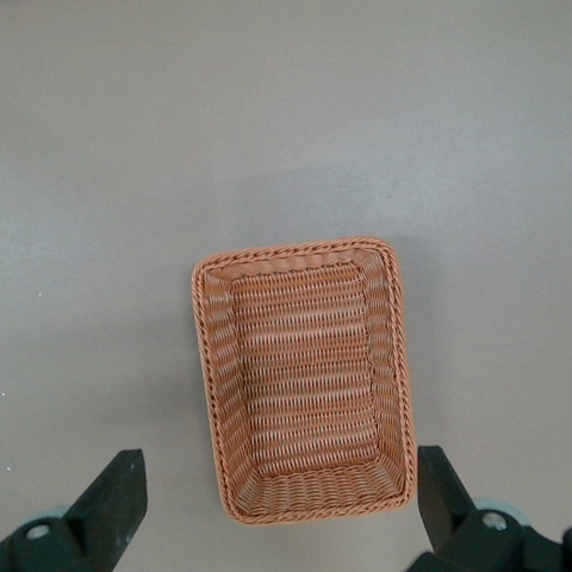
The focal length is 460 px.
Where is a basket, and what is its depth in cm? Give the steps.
Location: (300, 321)
Edge pixels: (291, 245), (324, 518)
Size in the image = √((324 − 291)² + (518 − 245)²) = 275 px
Real size ≈ 34.0 cm
Distance = focal length × real size / size in the image = 460 × 34.0 / 275 = 56.9 cm
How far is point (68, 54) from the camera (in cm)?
57.5
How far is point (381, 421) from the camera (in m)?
0.607
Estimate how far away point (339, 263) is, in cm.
59.4
